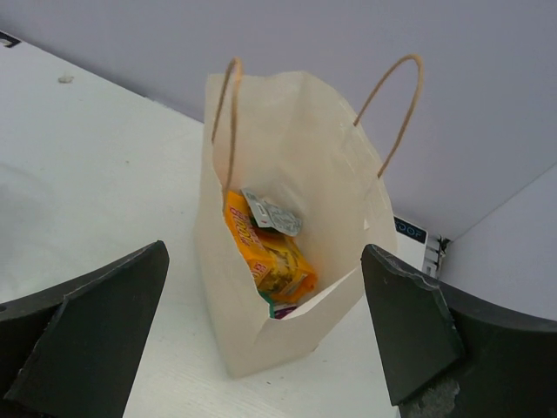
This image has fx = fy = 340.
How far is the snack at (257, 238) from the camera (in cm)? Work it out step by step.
True span ≈ 18.5 cm
Endpoints: (228, 196), (298, 298)
Span in pixels = √((298 − 228)² + (298 − 196)²) = 124 px
Distance = focal length × true span / span in pixels = 340 × 18.5 / 124 = 50.7 cm
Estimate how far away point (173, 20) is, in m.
0.592
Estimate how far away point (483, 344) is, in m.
0.064
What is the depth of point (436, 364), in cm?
8.2
